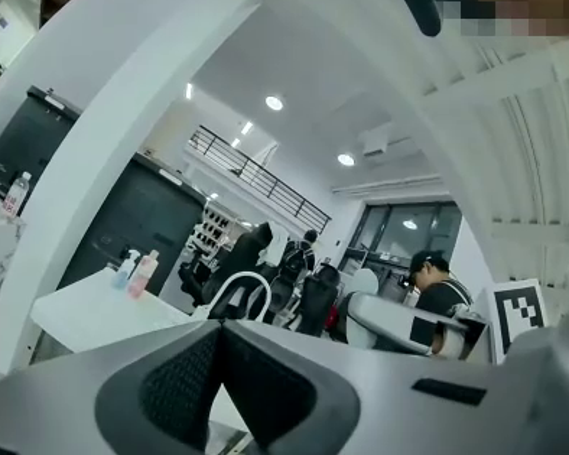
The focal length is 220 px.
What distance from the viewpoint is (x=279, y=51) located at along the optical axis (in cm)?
424.5

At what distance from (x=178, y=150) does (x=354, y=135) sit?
17.834 feet

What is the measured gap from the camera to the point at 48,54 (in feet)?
1.76

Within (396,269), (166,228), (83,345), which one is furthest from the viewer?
(396,269)

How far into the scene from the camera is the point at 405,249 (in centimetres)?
597.9

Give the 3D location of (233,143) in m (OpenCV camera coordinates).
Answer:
(-1.568, -2.703, 6.527)

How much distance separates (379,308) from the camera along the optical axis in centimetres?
18.7

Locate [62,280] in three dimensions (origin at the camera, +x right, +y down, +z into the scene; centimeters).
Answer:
(-107.8, 30.2, 72.1)

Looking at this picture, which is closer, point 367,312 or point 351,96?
point 367,312

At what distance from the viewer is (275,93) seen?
5.49m

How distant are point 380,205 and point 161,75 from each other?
7700 mm

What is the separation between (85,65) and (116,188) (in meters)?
0.84

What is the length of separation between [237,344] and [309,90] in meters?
6.21

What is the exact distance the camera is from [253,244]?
151.8 centimetres

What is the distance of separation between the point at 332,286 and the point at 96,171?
1.77 meters

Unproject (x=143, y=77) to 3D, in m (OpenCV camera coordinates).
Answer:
(-0.529, -0.607, 0.625)

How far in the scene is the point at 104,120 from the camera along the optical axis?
1.888 feet

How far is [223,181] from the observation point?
635.3 cm

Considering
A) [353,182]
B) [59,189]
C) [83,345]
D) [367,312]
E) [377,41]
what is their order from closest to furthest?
[367,312]
[83,345]
[59,189]
[377,41]
[353,182]

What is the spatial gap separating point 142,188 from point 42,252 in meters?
0.55

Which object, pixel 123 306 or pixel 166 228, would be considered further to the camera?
pixel 166 228

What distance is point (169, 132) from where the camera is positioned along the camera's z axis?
178.6cm

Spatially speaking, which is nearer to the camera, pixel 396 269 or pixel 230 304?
pixel 230 304
